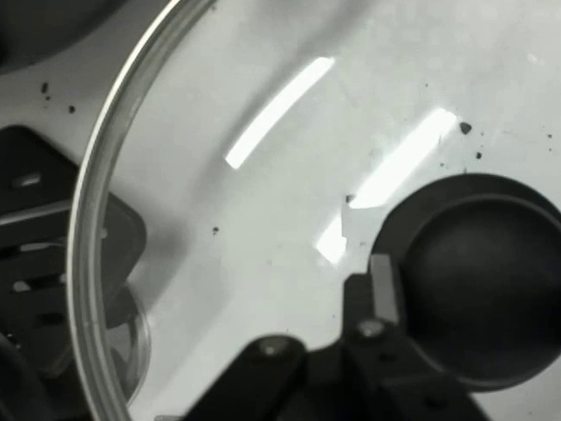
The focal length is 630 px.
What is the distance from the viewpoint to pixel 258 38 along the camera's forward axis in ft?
1.004

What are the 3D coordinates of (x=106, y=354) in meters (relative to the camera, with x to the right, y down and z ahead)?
(-0.056, 0.047, 0.217)

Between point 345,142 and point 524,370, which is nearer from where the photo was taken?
point 524,370

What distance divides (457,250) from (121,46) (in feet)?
0.721

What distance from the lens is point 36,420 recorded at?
0.315 metres

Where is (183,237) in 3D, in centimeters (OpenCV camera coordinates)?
(-4.7, 1.3, 32.0)

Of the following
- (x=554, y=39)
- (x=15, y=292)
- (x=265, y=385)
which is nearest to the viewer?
(x=265, y=385)

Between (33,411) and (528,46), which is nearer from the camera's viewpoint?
(528,46)

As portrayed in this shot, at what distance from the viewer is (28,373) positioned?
31.2 cm

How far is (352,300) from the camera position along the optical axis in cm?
14.2

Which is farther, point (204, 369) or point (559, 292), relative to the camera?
point (204, 369)

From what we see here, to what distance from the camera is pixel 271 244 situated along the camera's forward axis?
1.026 ft

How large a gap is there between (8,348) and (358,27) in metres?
0.222

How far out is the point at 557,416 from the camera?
11.66 inches

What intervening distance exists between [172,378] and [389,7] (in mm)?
212

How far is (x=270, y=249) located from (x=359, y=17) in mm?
119

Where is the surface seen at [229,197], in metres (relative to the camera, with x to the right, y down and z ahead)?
(-0.024, -0.006, 0.314)

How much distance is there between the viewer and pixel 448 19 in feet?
0.952

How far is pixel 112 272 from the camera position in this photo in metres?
0.304

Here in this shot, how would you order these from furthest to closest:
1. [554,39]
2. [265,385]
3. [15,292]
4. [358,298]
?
[15,292] → [554,39] → [358,298] → [265,385]

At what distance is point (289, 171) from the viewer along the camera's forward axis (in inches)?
12.13

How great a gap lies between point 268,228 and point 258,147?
4.0 centimetres
